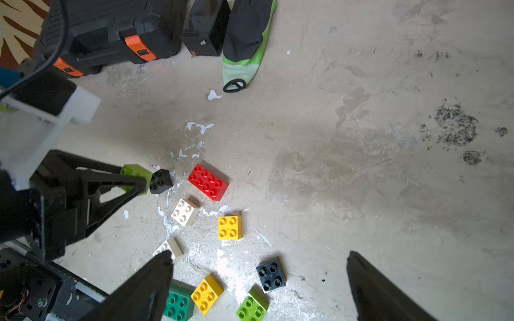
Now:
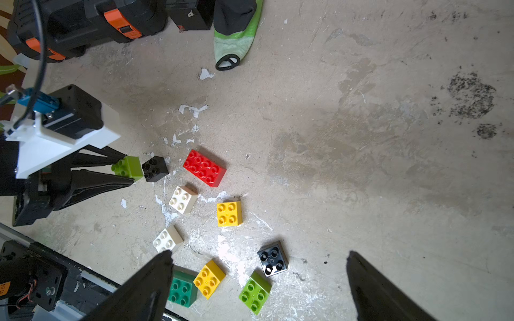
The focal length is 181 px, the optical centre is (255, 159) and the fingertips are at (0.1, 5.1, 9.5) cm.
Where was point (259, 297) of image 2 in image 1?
[257, 314]
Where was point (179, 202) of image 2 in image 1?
[182, 214]
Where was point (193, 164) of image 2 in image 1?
[197, 177]
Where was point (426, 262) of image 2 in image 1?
[421, 283]
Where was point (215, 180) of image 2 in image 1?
[217, 194]
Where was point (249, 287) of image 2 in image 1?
[247, 303]
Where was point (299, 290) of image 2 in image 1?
[297, 309]
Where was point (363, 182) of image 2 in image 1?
[359, 201]
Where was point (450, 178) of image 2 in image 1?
[441, 200]
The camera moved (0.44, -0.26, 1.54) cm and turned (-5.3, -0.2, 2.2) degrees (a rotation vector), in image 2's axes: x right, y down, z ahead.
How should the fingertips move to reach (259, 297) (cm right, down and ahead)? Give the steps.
Match in image 1: (257, 314)
Lens distortion: small
Without the rotation = (257, 314) rotated by (5.3, 0.2, -2.2) degrees = (263, 287)
Disparity in y = 287 - 297 = -10 px
Pixels from centre = 287 - 159 = 128 px
Depth = (focal length * move down - pixels from centre * move ahead) / disparity = (181 * (-0.26) - 128 * 1.54) / (-10) = (-47.06 - 197.12) / (-10) = -244.18 / (-10) = 24.4 cm
Right of the camera: about 0.6 cm
Down from the camera: about 17.4 cm
From the fingertips = (right, down, depth) - fingertips = (0.6, 17.4, 24.4) - (0.1, 5.1, 9.5) = (0.5, 12.3, 14.9) cm
Would closing now pinch that exact spot? no
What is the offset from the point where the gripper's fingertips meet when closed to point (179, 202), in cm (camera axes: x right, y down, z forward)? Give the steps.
Match in image 1: (182, 214)
Lens distortion: small
Without the rotation = (182, 214) rotated by (5.3, 0.2, -2.2) degrees = (186, 199)
Disparity in x = 186 - 179 = 7 px, too small to triangulate
Estimated depth: about 29.0 cm
Right of the camera: about -12.1 cm
Down from the camera: about 6.4 cm
From the fingertips = (right, down, depth) - fingertips = (-12.1, 6.4, 29.0) - (0.1, 5.1, 9.5) = (-12.2, 1.3, 19.5) cm
Would closing now pinch that exact spot? no
